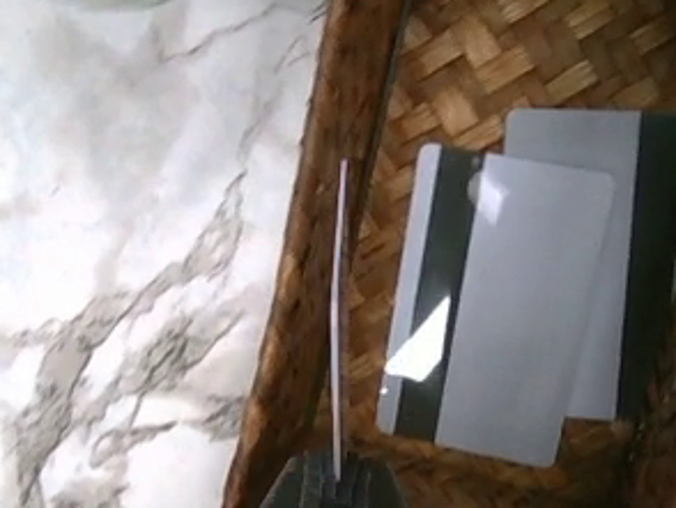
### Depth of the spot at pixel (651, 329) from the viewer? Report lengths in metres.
0.248 m, roughly.

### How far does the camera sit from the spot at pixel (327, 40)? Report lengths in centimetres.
Maybe 18.1 cm.

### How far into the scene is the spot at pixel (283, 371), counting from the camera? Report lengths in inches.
Depth: 8.1 in.

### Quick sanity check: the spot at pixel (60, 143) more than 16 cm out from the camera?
yes

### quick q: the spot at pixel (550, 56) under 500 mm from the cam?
yes

